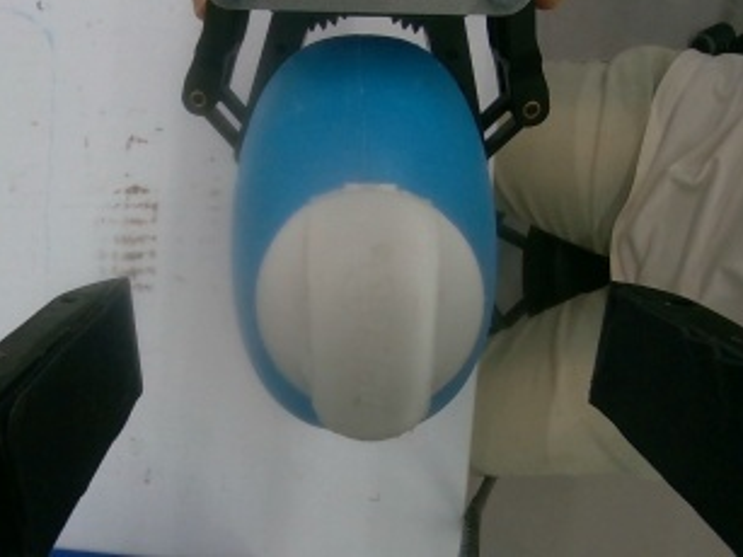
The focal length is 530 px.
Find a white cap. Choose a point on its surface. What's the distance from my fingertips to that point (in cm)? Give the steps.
Where the fingertips would meet: pixel (357, 302), depth ≈ 11.4 cm
White cap: pixel (371, 289), depth ≈ 7.8 cm
Ahead = object depth - fingertip depth = 7.8 - 11.4 = -3.6 cm
Right of the fingertips ≈ -0.1 cm
Down from the fingertips ≈ -0.4 cm
Straight-line distance = √(ahead² + right² + down²) = √((-3.6)² + (-0.1)² + (-0.4)²) = 3.6 cm
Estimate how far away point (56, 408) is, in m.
0.071
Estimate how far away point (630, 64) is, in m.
0.472
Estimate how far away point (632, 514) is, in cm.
101.9
